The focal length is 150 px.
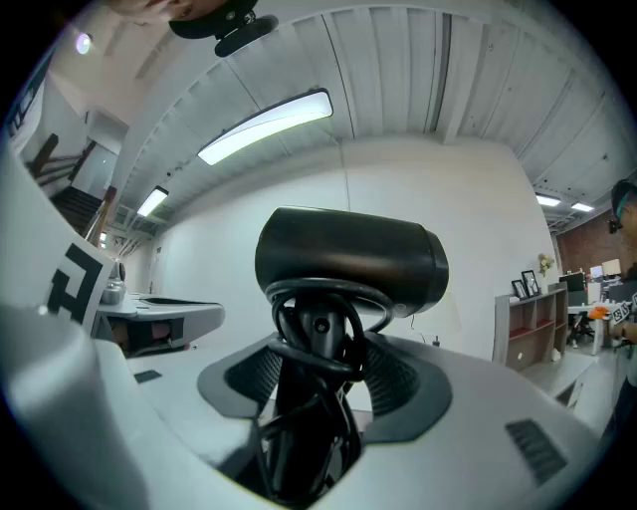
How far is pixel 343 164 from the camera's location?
47.07 inches

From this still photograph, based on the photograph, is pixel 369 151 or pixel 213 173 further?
pixel 213 173

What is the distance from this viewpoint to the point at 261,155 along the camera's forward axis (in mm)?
1406

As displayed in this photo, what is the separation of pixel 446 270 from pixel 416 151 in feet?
4.979

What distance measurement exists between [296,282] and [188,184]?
2577 mm

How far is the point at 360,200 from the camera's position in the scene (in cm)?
107.1

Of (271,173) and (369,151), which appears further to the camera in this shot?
(271,173)

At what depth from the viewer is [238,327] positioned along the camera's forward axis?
114.3cm

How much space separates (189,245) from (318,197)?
1846 mm

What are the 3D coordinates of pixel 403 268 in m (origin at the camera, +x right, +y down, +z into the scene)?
(0.049, 0.007, 0.082)

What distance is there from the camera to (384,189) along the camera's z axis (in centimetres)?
103.5

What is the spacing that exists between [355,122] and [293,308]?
167.6cm

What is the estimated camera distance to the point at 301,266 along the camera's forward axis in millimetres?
86

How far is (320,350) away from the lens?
0.277 feet

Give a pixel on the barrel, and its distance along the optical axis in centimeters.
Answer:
(349, 260), 8.4 centimeters

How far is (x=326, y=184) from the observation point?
1194mm

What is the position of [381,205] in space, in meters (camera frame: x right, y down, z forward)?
(0.444, -0.364, 1.016)
